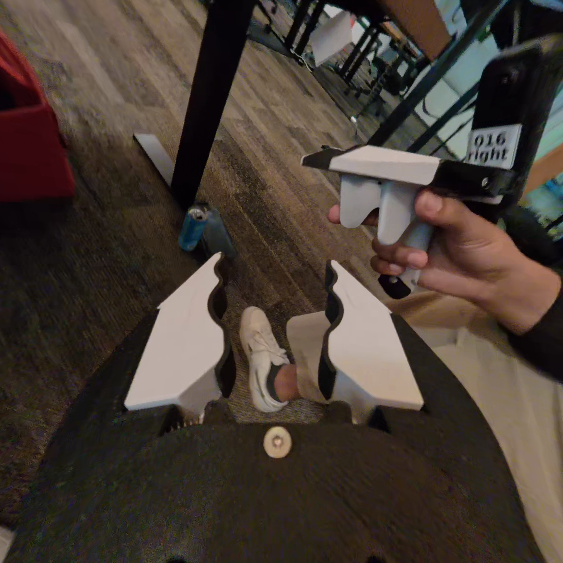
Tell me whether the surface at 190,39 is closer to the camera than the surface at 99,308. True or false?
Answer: False
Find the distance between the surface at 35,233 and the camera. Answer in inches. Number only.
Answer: 22.7
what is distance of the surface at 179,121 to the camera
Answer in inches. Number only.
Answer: 41.9
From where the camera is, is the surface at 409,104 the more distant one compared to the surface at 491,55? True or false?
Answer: False
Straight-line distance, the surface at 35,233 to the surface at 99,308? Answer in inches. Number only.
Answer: 9.6
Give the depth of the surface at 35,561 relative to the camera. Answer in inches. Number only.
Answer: 1.5
